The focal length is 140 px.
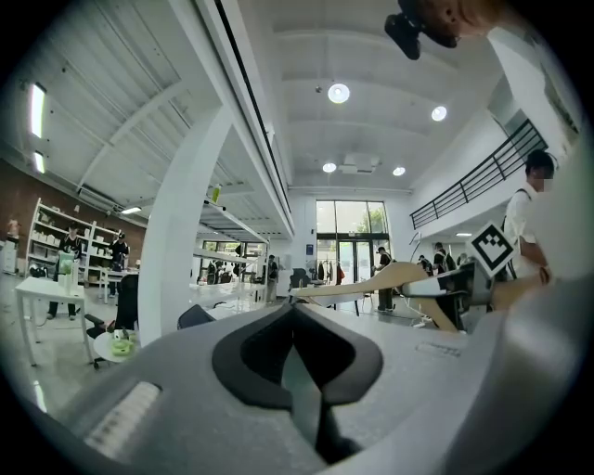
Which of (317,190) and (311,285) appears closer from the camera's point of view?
(311,285)

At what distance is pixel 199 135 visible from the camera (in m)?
0.779

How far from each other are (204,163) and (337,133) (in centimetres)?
521.0

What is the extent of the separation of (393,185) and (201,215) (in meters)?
8.229

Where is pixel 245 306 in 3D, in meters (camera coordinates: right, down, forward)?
(-0.855, 1.226, 2.220)

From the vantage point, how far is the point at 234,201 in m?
3.317

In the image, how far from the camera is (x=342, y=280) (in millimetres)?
5578

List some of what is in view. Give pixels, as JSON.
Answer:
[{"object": "hanger", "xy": [371, 277]}]

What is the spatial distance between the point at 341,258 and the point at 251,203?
170.45 inches

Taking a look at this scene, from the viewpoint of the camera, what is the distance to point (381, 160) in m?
5.197

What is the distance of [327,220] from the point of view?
6348mm

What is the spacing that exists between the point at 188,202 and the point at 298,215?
5.664 metres

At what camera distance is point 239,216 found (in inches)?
169.25

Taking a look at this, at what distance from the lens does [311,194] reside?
662.6cm

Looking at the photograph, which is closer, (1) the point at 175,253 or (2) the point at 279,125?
(1) the point at 175,253

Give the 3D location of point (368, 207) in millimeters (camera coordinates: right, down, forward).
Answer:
(3715, -1460, 6463)

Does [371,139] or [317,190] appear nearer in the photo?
[371,139]

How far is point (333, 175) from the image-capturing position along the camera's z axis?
6192 millimetres
